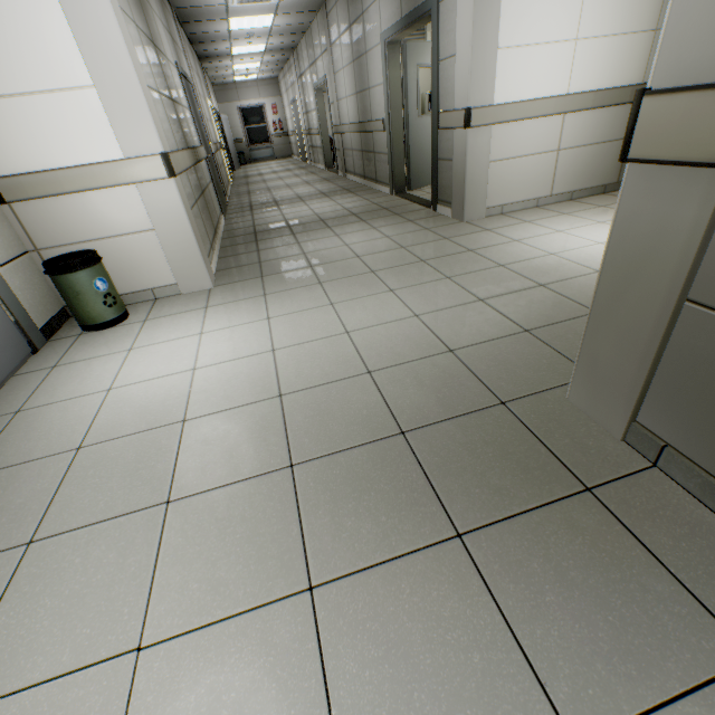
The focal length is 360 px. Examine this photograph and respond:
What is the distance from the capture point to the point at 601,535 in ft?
3.69

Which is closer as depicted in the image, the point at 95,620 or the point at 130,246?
the point at 95,620

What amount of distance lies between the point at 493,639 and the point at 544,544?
1.09ft

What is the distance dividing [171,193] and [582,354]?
3207mm

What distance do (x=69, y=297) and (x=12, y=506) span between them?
71.8 inches

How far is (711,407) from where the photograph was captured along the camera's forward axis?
42.9 inches

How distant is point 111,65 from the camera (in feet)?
8.23

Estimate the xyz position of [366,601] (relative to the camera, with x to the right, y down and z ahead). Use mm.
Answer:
(28, 717, 1050)

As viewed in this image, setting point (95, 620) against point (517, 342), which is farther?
point (517, 342)

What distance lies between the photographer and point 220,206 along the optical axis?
621 centimetres

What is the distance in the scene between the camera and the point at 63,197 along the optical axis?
2.82m

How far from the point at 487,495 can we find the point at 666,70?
136 cm

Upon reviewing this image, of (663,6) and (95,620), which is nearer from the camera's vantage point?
(95,620)

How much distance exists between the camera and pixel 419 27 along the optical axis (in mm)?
4527

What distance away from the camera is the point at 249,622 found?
1.04 meters

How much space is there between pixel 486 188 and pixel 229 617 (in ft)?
15.1

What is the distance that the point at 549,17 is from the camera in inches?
139

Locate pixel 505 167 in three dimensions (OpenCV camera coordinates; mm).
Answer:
(1729, -2225, 4176)

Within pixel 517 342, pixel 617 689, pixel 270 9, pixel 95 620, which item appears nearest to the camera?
pixel 617 689

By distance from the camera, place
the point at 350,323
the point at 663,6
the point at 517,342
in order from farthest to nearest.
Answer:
the point at 663,6 > the point at 350,323 > the point at 517,342

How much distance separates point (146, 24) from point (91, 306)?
316cm

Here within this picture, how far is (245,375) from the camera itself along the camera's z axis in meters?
2.12

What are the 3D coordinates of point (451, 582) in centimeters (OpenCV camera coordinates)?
(28, 67, 107)
